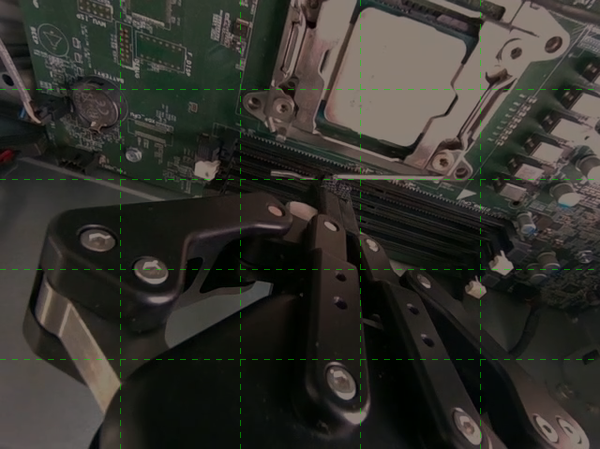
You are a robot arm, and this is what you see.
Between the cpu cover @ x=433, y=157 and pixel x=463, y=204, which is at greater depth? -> pixel x=463, y=204
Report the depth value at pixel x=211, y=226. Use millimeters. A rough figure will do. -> 94
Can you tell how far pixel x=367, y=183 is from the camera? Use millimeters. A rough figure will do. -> 171
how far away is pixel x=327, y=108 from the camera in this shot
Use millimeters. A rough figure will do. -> 143
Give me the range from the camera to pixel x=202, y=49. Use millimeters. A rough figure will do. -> 143
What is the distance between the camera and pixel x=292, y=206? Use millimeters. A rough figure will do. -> 129
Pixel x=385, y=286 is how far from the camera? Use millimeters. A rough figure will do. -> 100
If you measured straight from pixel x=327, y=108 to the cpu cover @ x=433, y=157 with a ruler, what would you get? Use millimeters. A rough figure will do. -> 48
